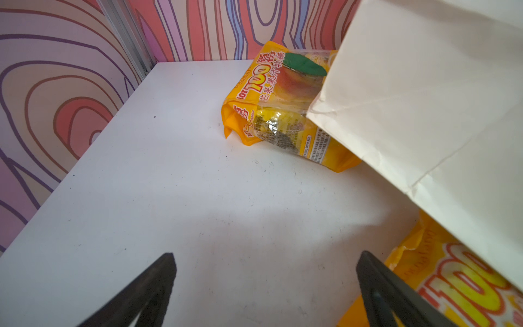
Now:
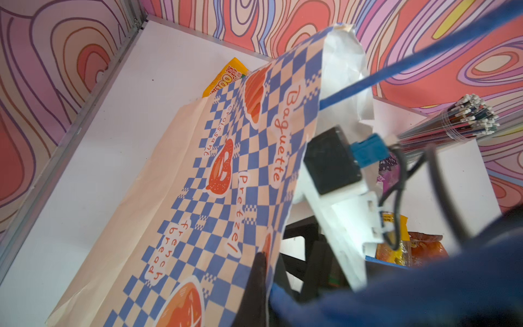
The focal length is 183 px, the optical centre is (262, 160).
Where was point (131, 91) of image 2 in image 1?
[122, 138]
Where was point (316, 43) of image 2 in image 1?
moved
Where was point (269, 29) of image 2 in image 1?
[305, 18]
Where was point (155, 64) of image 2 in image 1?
[159, 100]
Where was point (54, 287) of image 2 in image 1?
out of view
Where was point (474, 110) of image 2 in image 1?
out of view
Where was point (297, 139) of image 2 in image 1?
moved
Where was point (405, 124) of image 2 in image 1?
out of view
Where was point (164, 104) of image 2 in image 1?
[168, 144]
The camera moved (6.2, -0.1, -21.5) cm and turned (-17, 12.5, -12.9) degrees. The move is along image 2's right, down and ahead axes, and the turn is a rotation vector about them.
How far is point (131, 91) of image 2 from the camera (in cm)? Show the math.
In image 1: (122, 138)
Lens distortion: small
With the camera's turn undone = (122, 138) rotated by (17, -12.5, 12.9) degrees = (38, 15)
Disparity in x = 38 − 131 = -93 px
Pixels from centre = 38 − 262 = -224 px
Depth = (focal length × move right − pixels from centre × move ahead) ÷ disparity = (183 × 6.2 − (-224) × (-21.5)) ÷ (-93) = (1134.6 − 4816) ÷ (-93) = -3681.4 ÷ (-93) = 39.6 cm
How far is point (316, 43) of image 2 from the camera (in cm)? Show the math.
In image 1: it moved, so can't triangulate
Depth ≈ 11.0 cm
